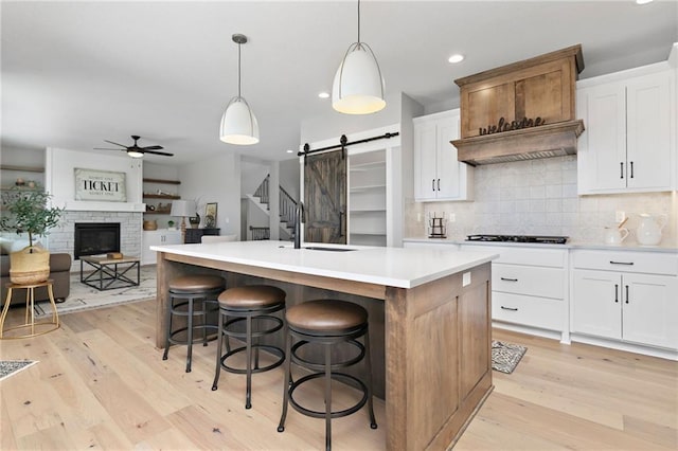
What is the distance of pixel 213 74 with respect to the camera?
3.67 metres

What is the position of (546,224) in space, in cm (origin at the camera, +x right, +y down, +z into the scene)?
(226, -1, 366)

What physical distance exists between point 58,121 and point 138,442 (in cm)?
574

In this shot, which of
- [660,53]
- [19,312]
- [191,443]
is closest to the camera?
[191,443]

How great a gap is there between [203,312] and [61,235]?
7.00 meters

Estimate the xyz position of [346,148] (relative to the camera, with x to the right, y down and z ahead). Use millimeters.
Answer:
(110, -1068, 4656)

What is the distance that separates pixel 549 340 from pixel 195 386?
304 cm

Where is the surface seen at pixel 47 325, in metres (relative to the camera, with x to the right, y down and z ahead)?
(-3.04, 1.04, 3.49)

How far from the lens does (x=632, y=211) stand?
3.23 meters

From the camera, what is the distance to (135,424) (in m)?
1.81

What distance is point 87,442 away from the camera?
1.66 meters

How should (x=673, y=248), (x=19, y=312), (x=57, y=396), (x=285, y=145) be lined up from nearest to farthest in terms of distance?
(x=57, y=396) < (x=673, y=248) < (x=19, y=312) < (x=285, y=145)

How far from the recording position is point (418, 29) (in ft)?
9.19

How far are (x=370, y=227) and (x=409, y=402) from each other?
3666mm

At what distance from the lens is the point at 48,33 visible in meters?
2.83

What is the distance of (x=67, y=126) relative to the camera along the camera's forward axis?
5.63 meters

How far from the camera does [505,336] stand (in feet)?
10.6

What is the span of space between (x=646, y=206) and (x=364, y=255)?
2.93 m

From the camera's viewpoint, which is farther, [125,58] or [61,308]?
[61,308]

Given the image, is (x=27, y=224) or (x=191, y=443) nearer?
(x=191, y=443)

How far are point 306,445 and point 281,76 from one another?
3490mm

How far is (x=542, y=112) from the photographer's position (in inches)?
125

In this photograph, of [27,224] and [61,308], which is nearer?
[27,224]
